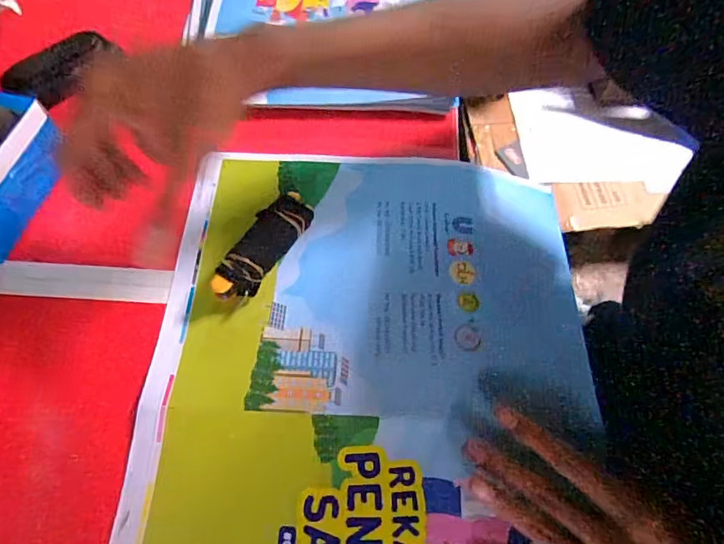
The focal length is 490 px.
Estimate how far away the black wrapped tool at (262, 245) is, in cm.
37.2
